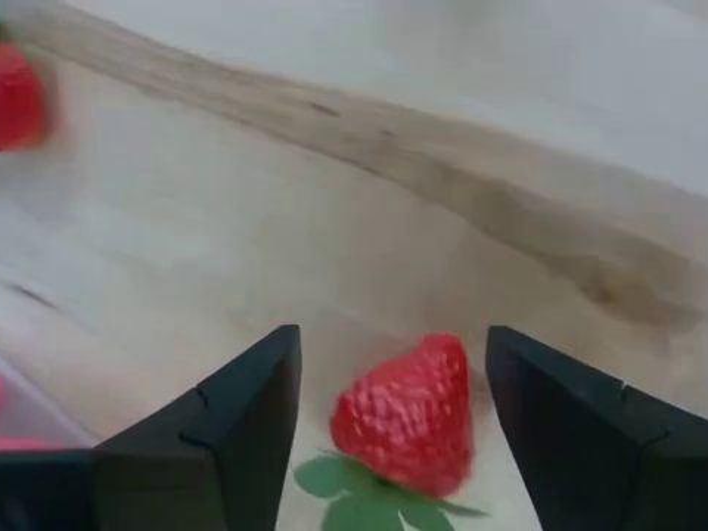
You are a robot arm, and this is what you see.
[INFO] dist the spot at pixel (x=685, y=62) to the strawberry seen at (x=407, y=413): 0.092 metres
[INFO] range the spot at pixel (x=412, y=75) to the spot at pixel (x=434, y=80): 0.005 metres
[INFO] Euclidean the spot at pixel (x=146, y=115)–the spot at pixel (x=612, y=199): 0.111 metres
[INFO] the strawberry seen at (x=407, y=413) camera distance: 0.096 metres
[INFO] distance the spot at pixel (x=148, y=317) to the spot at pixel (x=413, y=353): 0.072 metres
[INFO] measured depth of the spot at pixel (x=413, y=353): 0.108 metres
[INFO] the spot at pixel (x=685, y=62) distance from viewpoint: 0.097 metres
